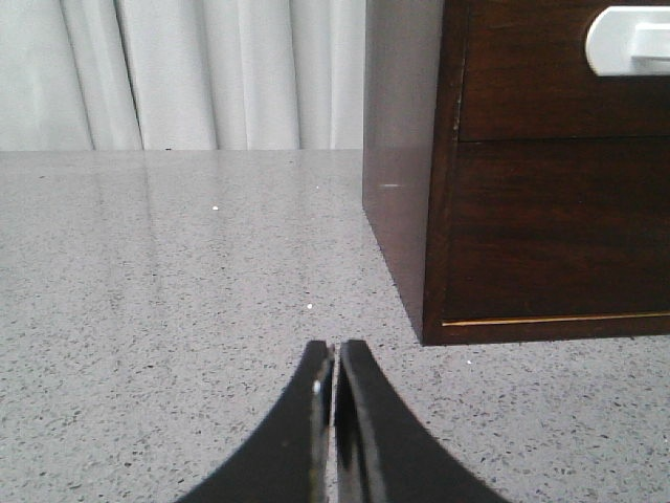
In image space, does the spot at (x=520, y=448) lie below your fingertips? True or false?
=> True.
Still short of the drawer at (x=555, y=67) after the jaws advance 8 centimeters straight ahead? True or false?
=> true
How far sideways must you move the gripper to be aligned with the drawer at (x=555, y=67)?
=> I'd say 10.5 centimeters right.
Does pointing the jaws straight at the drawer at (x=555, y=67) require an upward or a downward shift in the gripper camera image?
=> Shift up, then it points at the drawer at (x=555, y=67).
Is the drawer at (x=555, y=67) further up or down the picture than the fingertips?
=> The drawer at (x=555, y=67) is further up in the picture.
